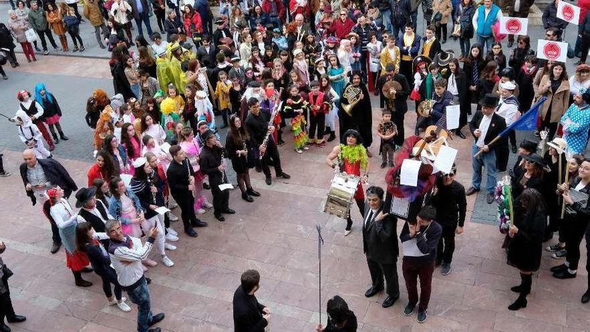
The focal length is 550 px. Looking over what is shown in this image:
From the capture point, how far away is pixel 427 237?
233 inches

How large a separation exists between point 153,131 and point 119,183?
2780 mm

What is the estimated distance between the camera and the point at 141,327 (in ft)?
22.1

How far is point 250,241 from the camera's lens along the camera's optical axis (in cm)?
853

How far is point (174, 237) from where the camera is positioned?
8695 mm

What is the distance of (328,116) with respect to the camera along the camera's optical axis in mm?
11312

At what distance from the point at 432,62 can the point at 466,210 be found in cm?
363

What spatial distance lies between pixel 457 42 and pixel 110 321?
42.7 feet

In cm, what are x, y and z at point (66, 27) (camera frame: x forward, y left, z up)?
(1867, 781, 472)

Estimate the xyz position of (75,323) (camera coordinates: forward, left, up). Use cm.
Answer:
(727, 292, -210)

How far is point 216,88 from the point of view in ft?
39.3

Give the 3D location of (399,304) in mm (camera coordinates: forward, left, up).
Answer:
(6977, -1341, -1774)

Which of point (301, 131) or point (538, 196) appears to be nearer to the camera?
point (538, 196)

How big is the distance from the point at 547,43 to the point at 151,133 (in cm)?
727

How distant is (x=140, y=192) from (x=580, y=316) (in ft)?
19.6

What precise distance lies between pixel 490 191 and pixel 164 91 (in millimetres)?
7683

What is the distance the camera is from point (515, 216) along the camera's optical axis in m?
6.36

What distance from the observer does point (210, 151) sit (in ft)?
28.4

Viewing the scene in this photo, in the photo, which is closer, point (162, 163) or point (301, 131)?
point (162, 163)

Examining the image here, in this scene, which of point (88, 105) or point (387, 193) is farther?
point (88, 105)

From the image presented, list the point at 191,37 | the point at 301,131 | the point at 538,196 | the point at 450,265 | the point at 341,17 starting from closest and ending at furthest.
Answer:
the point at 538,196
the point at 450,265
the point at 301,131
the point at 341,17
the point at 191,37

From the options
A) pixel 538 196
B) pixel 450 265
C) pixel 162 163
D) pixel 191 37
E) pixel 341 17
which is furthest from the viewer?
pixel 191 37

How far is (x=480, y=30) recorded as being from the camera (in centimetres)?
1364
